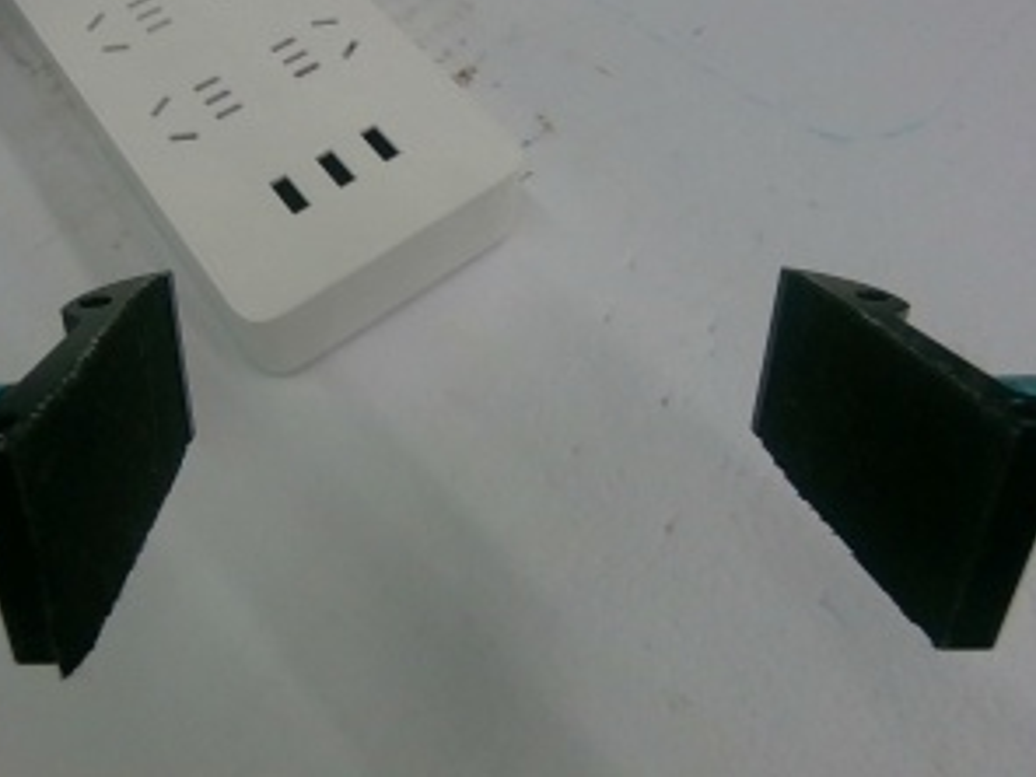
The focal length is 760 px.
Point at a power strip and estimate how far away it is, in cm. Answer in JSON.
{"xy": [323, 166], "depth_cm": 19.6}
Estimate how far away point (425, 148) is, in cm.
19.6
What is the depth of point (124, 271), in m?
0.218
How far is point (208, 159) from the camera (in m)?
0.197
